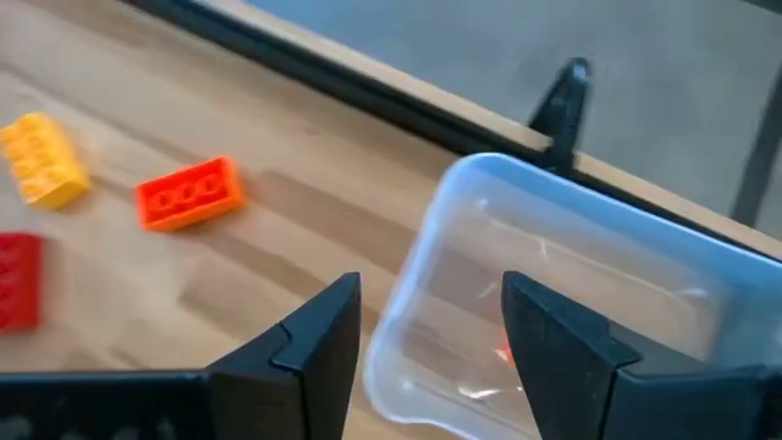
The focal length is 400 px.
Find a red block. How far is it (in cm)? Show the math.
Position in the image: (20, 245)
Edges: (20, 234), (20, 329)
Size in pixels = 329 - 234 = 95 px
True size: about 6.3 cm
Distance = focal length * true size / size in pixels = 400 * 6.3 / 95 = 26.5 cm
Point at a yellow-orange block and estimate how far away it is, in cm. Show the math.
Position in the image: (39, 153)
Edges: (20, 119), (64, 205)
Size in pixels = sqrt((64 - 20)^2 + (205 - 119)^2) = 97 px
True size: about 6.7 cm
Distance = focal length * true size / size in pixels = 400 * 6.7 / 97 = 27.6 cm
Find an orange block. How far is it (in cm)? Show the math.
Position in the image: (197, 193)
Edges: (140, 212), (237, 180)
Size in pixels = sqrt((237 - 140)^2 + (212 - 180)^2) = 102 px
True size: about 6.7 cm
Distance = focal length * true size / size in pixels = 400 * 6.7 / 102 = 26.3 cm
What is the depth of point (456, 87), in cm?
116.9
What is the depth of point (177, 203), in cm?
26.4
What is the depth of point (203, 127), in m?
0.299
